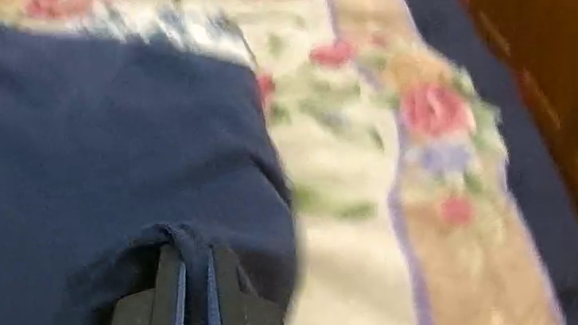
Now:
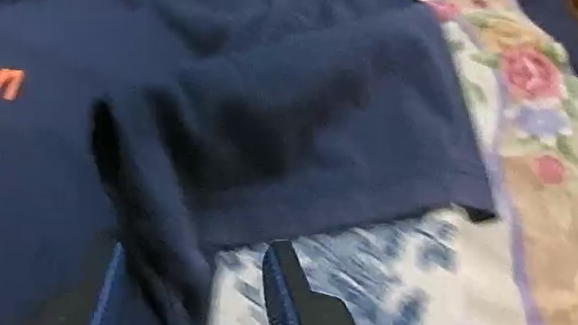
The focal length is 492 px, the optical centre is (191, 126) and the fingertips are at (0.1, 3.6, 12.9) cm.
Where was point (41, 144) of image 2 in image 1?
out of view
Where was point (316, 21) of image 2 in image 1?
[147, 102]
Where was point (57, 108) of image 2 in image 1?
out of view
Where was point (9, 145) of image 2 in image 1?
out of view
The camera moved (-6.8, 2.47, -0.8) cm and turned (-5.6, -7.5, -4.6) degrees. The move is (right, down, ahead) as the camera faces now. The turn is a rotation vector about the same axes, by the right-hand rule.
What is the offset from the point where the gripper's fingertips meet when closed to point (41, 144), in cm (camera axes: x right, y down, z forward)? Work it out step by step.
In image 1: out of view, so can't triangulate
Depth: about 22.7 cm
Right of the camera: about -7.1 cm
Down from the camera: about 0.8 cm
From the fingertips = (right, down, depth) - fingertips = (-7.1, 0.8, 22.7) - (0.1, 3.6, 12.9) = (-7.2, -2.8, 9.8) cm
Between the fingers? no
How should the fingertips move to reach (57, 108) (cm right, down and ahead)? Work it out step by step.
In image 1: out of view, so can't triangulate
Depth: about 24.3 cm
Right of the camera: about -6.8 cm
Down from the camera: about -0.9 cm
From the fingertips = (right, down, depth) - fingertips = (-6.8, -0.9, 24.3) - (0.1, 3.6, 12.9) = (-6.9, -4.5, 11.4) cm
Between the fingers? no
